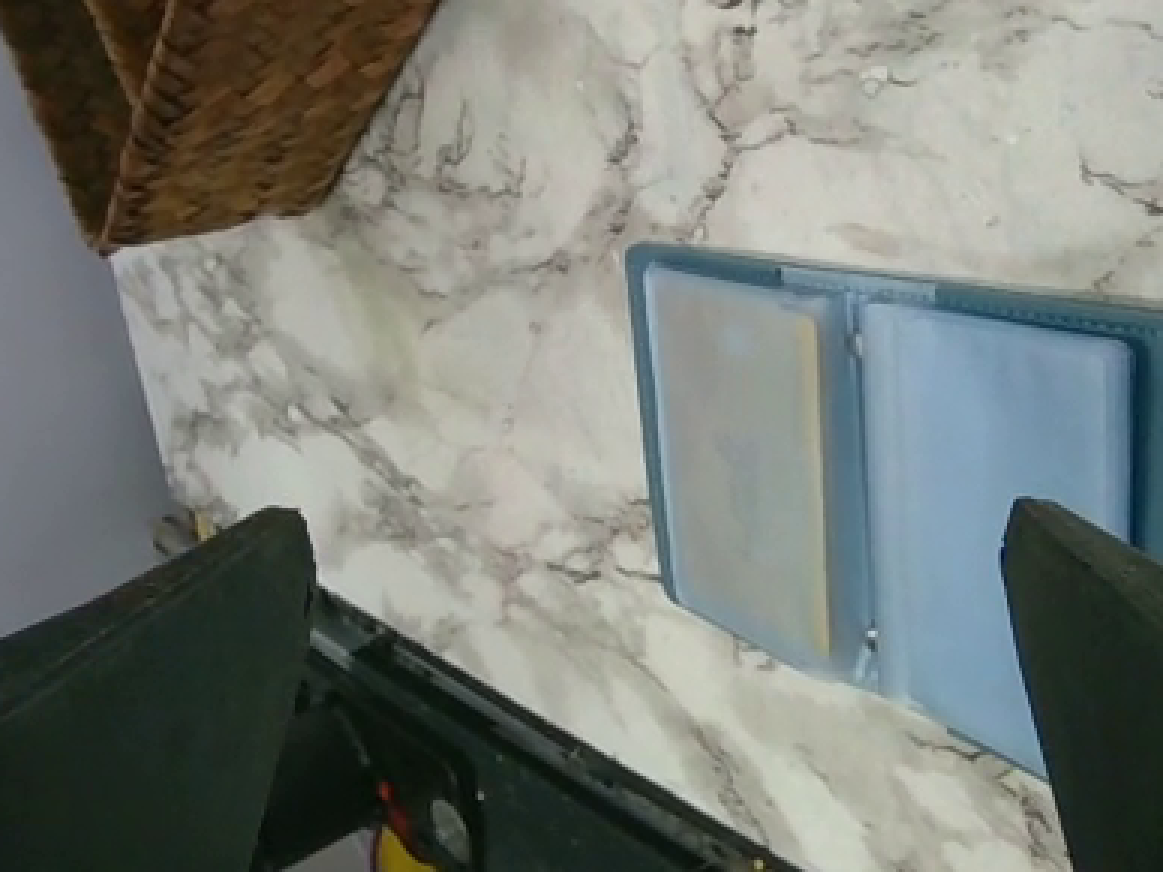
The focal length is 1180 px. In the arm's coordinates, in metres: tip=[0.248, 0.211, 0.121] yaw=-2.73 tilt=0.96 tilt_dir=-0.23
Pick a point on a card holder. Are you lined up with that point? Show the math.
Card holder: at (845, 425)
Going straight down, the gripper lands at: (1075, 357)
Gap right in the picture ≈ -0.054 m
Gap up in the picture ≈ -0.030 m
Picture right, in the arm's axes = (cos(yaw), sin(yaw)) = (cos(-2.73), sin(-2.73)) = (-0.916, -0.400)
Picture up, in the arm's axes = (-sin(yaw), cos(yaw)) = (0.400, -0.916)
Move = gap right × picture right + gap up × picture up = -0.054 × (-0.916, -0.400) + (-0.030) × (0.400, -0.916) = (0.037, 0.049) m
Target = tip + move = (0.248, 0.211) + (0.037, 0.049) = (0.285, 0.260) m
Distance to move = √(0.037² + 0.049²) = 0.061 m
Lined up (within 0.02 m)? 0.061 ≥ 0.02, so no
